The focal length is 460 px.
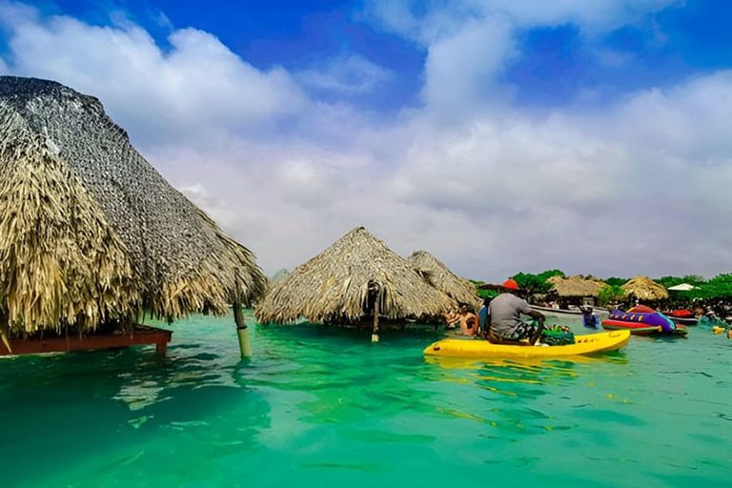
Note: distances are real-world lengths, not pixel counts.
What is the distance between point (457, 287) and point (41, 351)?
1436 centimetres

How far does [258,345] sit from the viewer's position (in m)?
11.4

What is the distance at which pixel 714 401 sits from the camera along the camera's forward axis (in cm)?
624

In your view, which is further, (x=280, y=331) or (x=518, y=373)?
(x=280, y=331)

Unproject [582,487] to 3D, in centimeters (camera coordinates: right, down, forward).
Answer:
(162, 181, 345)

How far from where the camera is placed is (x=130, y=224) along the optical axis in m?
5.17

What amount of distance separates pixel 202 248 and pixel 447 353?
5.27 m

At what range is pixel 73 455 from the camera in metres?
3.84

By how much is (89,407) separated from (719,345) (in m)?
16.0

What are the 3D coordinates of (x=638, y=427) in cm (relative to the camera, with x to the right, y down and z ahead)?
(288, 194, 489)

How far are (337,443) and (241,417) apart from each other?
4.25 ft

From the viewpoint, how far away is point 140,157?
6.85 meters

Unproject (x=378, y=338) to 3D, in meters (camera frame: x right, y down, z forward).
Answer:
(0.35, 2.57, 12.54)

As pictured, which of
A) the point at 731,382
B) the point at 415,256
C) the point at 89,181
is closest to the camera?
the point at 89,181

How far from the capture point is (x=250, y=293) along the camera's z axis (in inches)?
277

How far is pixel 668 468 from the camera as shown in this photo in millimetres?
3834

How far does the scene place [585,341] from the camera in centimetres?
1013

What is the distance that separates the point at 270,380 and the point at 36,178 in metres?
4.01

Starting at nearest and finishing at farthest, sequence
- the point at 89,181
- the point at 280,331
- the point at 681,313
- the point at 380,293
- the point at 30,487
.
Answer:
the point at 30,487, the point at 89,181, the point at 380,293, the point at 280,331, the point at 681,313

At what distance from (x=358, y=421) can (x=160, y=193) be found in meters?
4.10

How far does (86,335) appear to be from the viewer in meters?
6.26

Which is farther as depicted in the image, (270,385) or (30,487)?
(270,385)

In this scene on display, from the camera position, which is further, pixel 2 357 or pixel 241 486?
pixel 2 357
